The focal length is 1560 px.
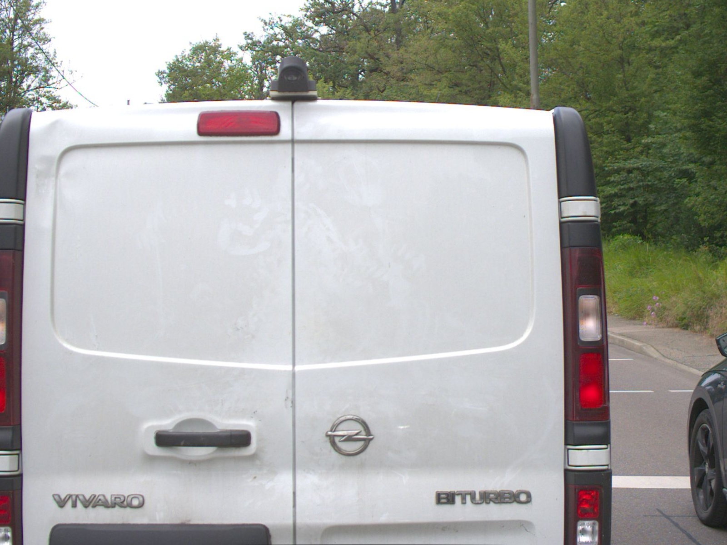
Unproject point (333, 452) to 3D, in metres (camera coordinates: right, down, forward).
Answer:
(-0.08, 0.49, 4.26)

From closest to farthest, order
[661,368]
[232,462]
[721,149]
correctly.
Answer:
[232,462]
[661,368]
[721,149]

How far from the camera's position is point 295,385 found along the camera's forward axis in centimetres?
427

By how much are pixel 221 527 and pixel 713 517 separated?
15.5 feet

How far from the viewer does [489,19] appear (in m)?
64.2

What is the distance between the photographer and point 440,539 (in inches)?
167

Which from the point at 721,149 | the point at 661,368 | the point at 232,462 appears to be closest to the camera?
the point at 232,462

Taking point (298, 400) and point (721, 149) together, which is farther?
point (721, 149)

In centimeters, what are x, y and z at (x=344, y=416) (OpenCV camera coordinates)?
(-5, 39, 427)

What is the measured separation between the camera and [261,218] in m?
4.30

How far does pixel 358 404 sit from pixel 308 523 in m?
0.35

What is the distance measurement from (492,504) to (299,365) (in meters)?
0.65

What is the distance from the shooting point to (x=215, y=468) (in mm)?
4241

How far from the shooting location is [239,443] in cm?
428

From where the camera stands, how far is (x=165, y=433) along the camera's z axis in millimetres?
4274

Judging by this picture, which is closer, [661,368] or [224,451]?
[224,451]

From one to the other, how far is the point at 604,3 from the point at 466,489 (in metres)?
38.5

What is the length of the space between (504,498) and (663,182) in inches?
1445

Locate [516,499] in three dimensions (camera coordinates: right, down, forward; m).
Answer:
(0.42, 0.62, 4.28)

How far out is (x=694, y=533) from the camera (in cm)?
825

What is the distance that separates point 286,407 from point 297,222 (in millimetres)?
509

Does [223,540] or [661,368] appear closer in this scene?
[223,540]

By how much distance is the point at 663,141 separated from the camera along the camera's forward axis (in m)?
38.6
